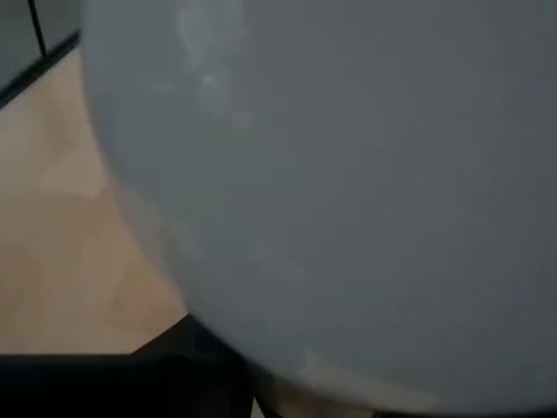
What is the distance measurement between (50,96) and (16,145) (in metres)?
0.064

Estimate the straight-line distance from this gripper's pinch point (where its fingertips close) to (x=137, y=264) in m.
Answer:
0.130

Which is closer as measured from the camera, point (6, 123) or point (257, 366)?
point (257, 366)

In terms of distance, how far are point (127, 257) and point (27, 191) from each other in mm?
91

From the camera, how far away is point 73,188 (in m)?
0.242

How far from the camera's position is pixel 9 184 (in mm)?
242

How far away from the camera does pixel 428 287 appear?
0.053 metres

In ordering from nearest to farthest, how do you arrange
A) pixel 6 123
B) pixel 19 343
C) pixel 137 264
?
1. pixel 19 343
2. pixel 137 264
3. pixel 6 123

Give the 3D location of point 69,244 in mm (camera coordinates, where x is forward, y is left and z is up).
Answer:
(213, 120, -20)

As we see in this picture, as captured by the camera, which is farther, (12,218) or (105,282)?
(12,218)

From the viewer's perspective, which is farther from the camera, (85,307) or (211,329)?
(85,307)

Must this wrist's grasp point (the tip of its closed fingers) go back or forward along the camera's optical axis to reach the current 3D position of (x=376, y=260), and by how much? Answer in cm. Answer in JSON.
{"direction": "back", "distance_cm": 5.5}

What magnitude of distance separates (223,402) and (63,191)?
225mm

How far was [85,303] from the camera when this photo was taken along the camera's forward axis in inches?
7.45

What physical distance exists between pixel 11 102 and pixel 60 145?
80mm

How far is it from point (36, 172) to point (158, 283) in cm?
12.9

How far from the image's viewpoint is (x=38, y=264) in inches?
7.99

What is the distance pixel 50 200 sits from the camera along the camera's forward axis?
235 millimetres

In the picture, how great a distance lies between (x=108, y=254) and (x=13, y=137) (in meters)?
0.143

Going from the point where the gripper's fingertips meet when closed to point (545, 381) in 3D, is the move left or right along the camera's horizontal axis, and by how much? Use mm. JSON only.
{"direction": "right", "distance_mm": 21}

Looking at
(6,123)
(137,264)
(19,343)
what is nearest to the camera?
(19,343)

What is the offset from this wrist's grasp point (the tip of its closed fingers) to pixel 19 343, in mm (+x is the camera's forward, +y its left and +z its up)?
(64, 130, -44)

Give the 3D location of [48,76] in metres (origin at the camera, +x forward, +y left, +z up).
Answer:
(0.332, 0.206, 0.119)

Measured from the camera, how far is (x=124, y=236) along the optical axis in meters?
0.219

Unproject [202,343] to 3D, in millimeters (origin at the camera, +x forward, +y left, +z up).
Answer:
(62, 13, -22)

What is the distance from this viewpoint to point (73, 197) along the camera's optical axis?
0.778ft

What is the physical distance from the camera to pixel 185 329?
67 millimetres
